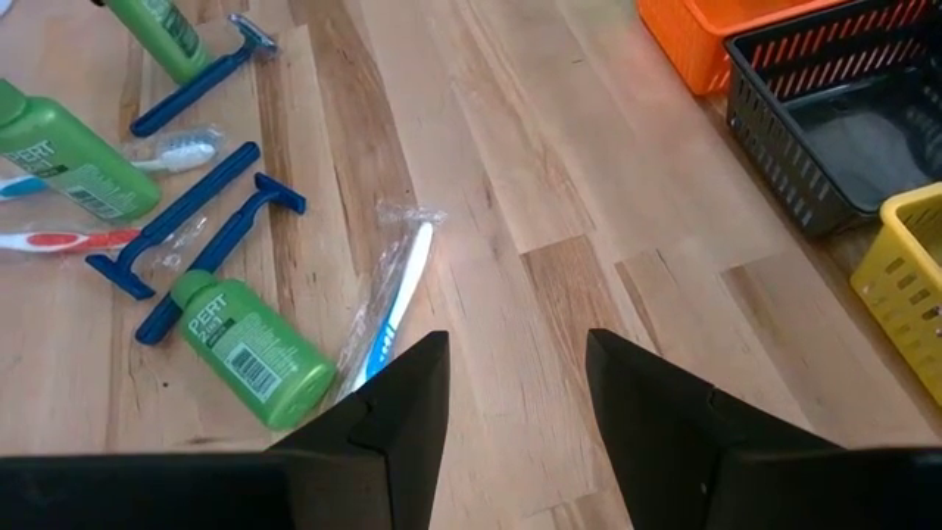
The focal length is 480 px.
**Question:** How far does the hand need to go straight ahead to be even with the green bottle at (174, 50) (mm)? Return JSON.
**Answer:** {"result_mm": 270}

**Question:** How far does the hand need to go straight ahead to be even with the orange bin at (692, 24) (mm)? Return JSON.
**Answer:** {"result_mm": 186}

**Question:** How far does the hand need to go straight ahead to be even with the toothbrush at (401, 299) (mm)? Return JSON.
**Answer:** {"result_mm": 124}

